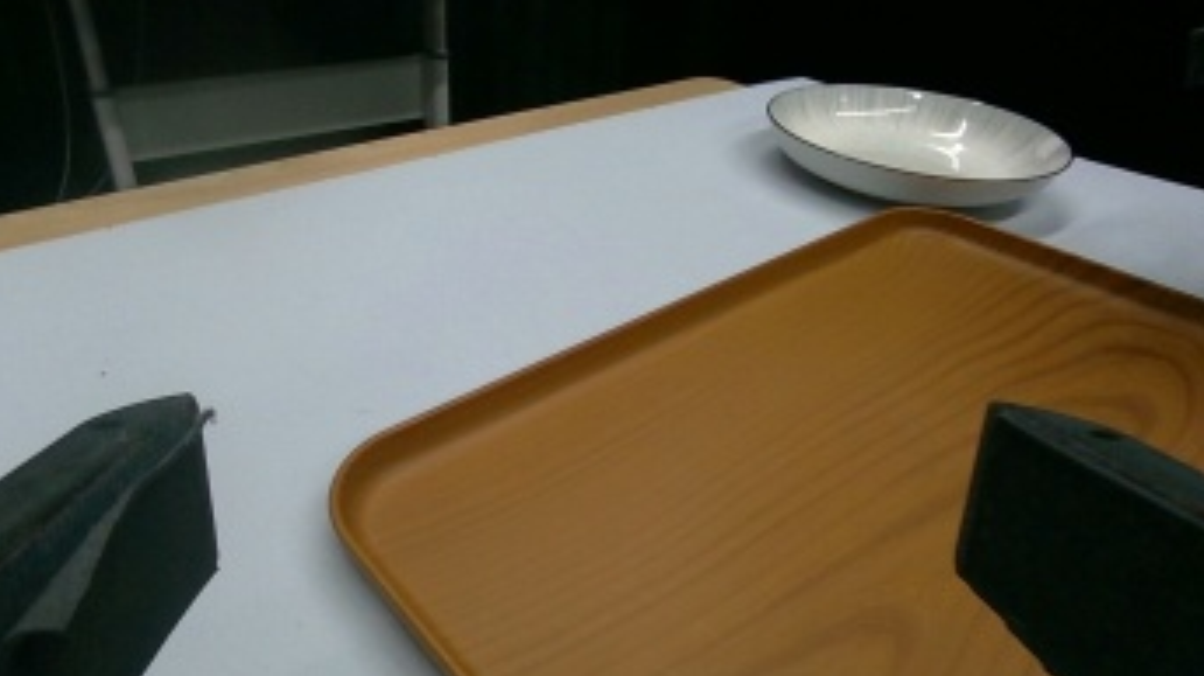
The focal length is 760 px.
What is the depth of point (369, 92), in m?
1.739
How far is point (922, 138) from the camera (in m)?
0.527
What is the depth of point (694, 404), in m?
0.286
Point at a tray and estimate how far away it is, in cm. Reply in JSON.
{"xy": [649, 534], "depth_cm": 23.3}
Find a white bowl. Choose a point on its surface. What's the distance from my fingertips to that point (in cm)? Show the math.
Where the fingertips would meet: at (572, 436), depth ~ 11.4 cm
White bowl: at (918, 148), depth ~ 52.0 cm
Forward = object depth - fingertip depth = 52.0 - 11.4 = 40.6 cm
Right of the fingertips ~ 27.3 cm
Down from the fingertips ~ -17.1 cm
Distance = sqrt(forward**2 + right**2 + down**2) = sqrt(40.6**2 + 27.3**2 + (-17.1)**2) = 51.8 cm
